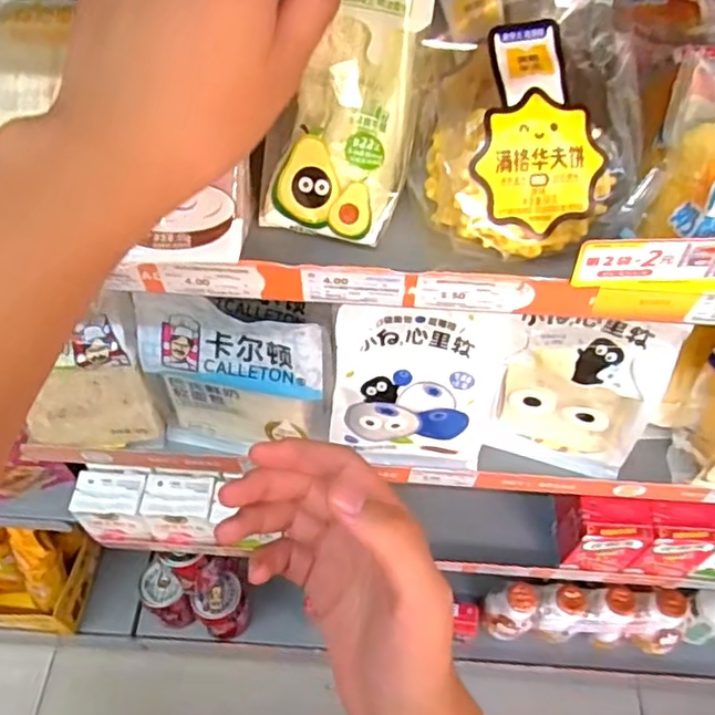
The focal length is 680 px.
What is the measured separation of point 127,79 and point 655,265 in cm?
24.6

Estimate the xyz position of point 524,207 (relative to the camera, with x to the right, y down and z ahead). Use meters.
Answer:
(0.084, -0.075, 0.340)

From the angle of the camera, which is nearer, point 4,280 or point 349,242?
point 4,280

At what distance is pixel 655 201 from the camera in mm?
336

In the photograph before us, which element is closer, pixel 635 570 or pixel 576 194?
pixel 576 194

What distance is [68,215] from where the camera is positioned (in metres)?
0.221

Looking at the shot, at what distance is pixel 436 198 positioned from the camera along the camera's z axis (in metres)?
0.379

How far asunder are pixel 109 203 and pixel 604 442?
0.432 m

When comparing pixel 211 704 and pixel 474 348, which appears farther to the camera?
pixel 211 704

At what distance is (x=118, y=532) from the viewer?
0.688 metres

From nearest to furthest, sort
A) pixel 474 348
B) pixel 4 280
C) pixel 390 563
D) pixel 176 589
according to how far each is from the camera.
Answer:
pixel 4 280
pixel 390 563
pixel 474 348
pixel 176 589

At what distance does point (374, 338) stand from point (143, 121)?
0.248m

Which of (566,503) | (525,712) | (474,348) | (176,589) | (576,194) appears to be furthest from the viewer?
(525,712)

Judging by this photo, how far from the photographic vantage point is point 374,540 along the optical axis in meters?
0.278

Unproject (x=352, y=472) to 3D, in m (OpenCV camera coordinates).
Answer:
(-0.002, 0.056, 0.328)

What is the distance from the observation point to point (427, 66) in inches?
14.24

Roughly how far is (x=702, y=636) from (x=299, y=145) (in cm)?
82.1

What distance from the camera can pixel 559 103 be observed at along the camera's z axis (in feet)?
1.097

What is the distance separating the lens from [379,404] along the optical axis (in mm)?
481

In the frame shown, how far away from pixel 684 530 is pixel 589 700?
485mm

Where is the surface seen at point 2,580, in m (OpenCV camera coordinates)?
(-0.428, 0.269, 0.818)

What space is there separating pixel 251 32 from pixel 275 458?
181mm

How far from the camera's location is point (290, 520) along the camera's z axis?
0.353 metres
